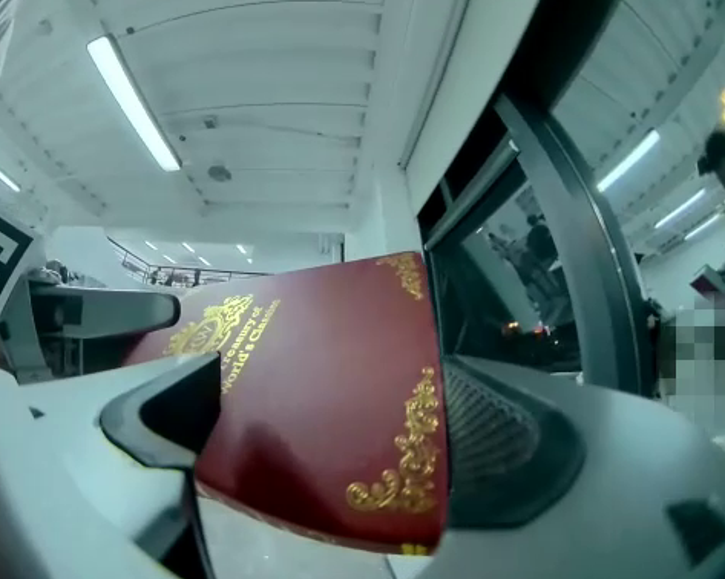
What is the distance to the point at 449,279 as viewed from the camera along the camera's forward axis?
125.1cm

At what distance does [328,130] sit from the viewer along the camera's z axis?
61.02 inches

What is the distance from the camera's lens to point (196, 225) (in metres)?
2.464

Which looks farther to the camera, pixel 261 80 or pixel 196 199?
pixel 196 199

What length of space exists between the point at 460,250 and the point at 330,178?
1574 mm

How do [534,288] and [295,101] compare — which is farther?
[295,101]

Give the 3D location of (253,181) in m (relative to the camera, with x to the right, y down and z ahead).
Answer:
(-1.112, -1.101, 2.024)

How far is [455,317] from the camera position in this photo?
3.963ft

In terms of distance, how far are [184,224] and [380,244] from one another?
8.558 feet

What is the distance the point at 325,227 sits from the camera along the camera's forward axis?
258.3 cm

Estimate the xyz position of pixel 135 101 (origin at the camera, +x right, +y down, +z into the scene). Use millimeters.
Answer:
(-1354, -1093, 688)

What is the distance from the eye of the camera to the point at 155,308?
109 millimetres

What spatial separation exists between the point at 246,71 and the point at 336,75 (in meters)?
0.613

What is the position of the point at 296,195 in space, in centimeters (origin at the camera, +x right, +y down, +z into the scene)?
(-72.2, -104.3, 233.7)

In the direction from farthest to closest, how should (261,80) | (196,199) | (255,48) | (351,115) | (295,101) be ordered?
(196,199)
(351,115)
(295,101)
(261,80)
(255,48)

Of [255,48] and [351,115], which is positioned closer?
[255,48]

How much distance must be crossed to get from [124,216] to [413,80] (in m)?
3.878

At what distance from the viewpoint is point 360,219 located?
2313 millimetres

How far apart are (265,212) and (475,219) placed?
90.73 inches

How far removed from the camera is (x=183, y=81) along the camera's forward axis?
882 millimetres

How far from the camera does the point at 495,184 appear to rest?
2.653 feet

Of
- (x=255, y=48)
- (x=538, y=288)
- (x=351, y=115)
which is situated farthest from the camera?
(x=351, y=115)

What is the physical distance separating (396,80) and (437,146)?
0.439 metres
